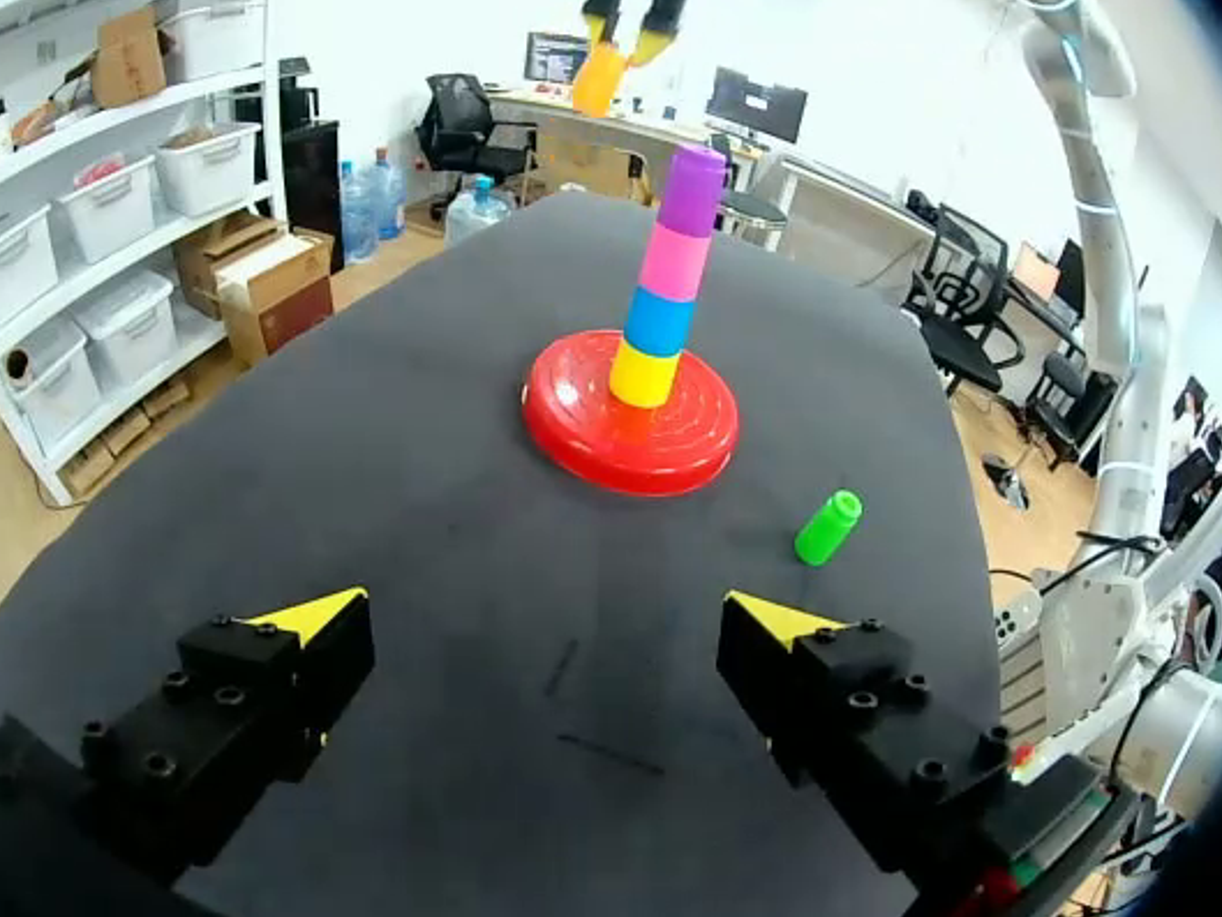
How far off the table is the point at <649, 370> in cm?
about 5.7 cm
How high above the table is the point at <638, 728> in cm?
about 0.0 cm
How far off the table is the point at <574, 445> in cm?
about 1.9 cm
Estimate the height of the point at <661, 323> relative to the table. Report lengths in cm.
about 9.4 cm
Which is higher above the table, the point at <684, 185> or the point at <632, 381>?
the point at <684, 185>
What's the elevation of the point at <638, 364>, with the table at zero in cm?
about 5.9 cm
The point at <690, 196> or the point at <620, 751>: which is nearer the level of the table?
the point at <620, 751>
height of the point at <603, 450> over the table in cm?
about 2.1 cm
